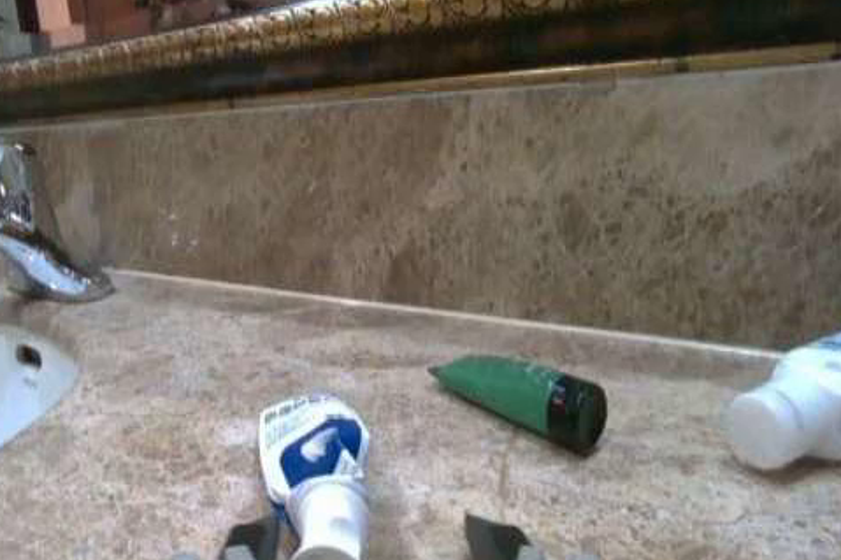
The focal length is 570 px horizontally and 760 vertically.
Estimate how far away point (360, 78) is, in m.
0.44
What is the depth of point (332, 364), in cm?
38.8
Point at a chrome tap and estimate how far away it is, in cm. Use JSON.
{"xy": [16, 230], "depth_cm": 54.6}
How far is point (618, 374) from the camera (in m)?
0.34
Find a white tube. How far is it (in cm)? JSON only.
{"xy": [829, 402], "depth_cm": 23.7}
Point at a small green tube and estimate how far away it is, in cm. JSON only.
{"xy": [518, 399], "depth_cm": 29.3}
